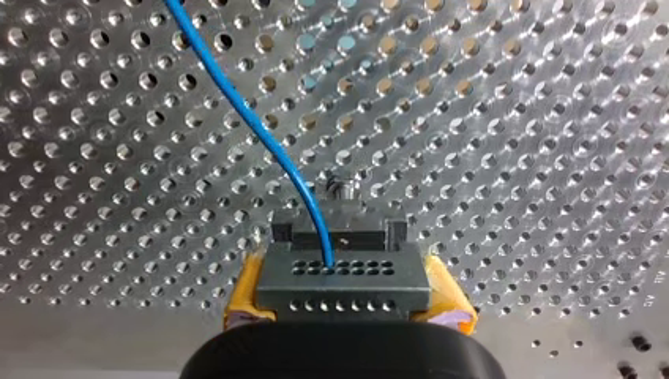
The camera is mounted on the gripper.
Identify whichever of the surface at (311, 150) and the connector at (343, 278) lies farther from the camera. the surface at (311, 150)
Not the pixel distance, the real one: how far is the surface at (44, 217) from the connector at (343, 278)? Report lengths in mm. around 246 millimetres
Along the camera's depth axis, how much farther is the surface at (606, 277) than the surface at (303, 59)? Report lengths in mm. around 68 millimetres
how far away is the surface at (44, 217) from the camera in this shot
Report lengths in mm. around 286 millimetres
